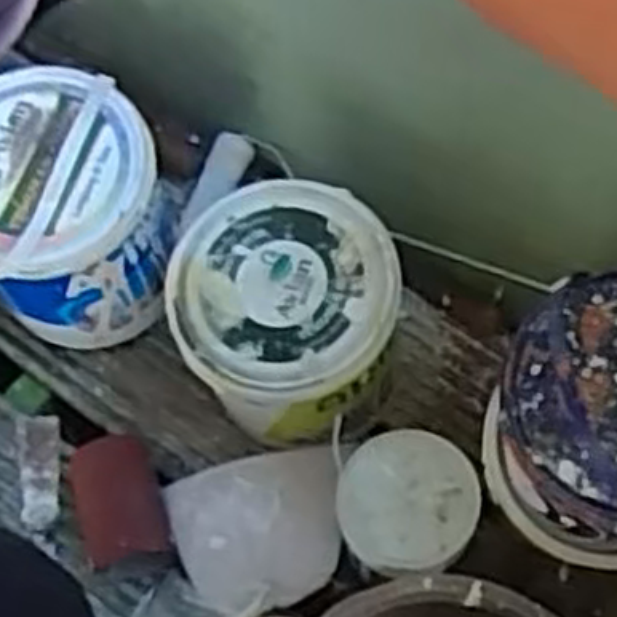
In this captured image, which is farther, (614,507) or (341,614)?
(341,614)

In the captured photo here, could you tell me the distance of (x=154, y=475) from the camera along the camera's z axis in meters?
1.010

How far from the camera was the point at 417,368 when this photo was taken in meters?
1.047

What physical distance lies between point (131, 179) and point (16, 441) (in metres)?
0.275

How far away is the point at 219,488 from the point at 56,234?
0.765 feet

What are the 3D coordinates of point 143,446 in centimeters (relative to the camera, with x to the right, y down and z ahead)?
(-14.4, 12.1, 102.9)

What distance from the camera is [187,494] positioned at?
96.8cm

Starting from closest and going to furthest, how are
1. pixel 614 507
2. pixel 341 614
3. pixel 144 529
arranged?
pixel 614 507 < pixel 341 614 < pixel 144 529

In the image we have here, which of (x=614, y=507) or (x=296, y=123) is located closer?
(x=614, y=507)

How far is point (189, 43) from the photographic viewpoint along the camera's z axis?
1.011m

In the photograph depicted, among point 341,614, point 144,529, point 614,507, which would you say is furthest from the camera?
point 144,529

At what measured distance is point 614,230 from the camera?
0.832 metres

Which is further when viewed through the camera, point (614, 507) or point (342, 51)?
point (342, 51)

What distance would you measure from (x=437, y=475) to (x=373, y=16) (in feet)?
1.075

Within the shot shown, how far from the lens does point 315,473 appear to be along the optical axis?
962 millimetres

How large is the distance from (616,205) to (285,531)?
0.349 meters

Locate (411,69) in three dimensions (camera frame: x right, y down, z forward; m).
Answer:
(0.073, -0.167, 0.834)

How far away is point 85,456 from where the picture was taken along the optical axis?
102.6 centimetres

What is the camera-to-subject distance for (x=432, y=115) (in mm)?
867

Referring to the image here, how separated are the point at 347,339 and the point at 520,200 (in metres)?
0.167

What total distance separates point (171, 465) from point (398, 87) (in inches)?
15.43

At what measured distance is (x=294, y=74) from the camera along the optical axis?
3.139 feet

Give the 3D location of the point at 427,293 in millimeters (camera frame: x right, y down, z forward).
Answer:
(106, -13, 1049)
